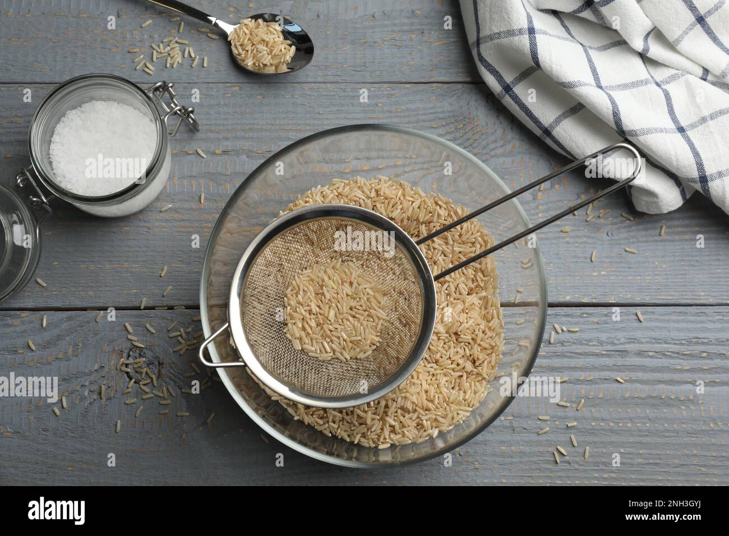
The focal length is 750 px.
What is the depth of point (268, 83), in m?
0.548
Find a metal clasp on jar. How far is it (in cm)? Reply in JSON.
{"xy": [174, 108], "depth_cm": 52.7}
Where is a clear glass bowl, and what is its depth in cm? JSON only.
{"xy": [372, 162], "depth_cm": 50.8}
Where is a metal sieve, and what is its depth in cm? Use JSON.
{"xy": [381, 267], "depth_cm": 47.7}
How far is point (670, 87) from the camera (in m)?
0.532
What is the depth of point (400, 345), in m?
0.473
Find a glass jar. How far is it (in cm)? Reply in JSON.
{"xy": [114, 94], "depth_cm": 52.2}
